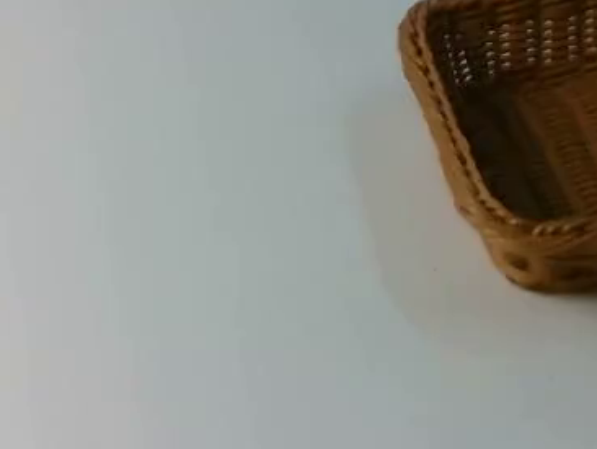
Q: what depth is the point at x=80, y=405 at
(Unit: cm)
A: 47.7 centimeters.
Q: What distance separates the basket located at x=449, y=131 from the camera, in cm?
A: 50.1 centimeters.
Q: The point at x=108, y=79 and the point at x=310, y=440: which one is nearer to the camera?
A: The point at x=310, y=440.
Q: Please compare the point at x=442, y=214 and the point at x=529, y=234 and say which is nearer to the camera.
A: The point at x=529, y=234.
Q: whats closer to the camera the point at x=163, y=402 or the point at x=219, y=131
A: The point at x=163, y=402.
